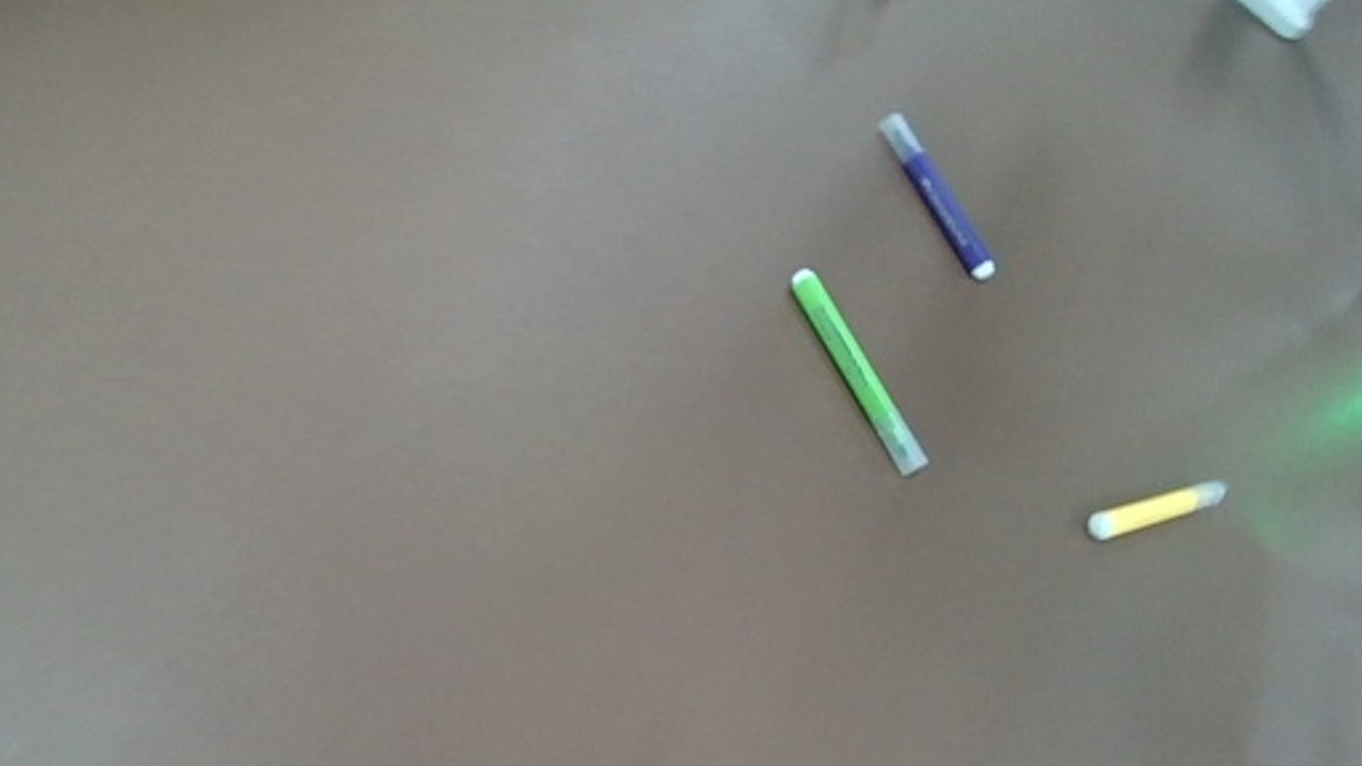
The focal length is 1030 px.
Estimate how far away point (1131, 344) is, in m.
0.70
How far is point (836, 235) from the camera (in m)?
0.63
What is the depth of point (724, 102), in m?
0.65
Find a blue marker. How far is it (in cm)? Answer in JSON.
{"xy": [932, 187], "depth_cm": 67.3}
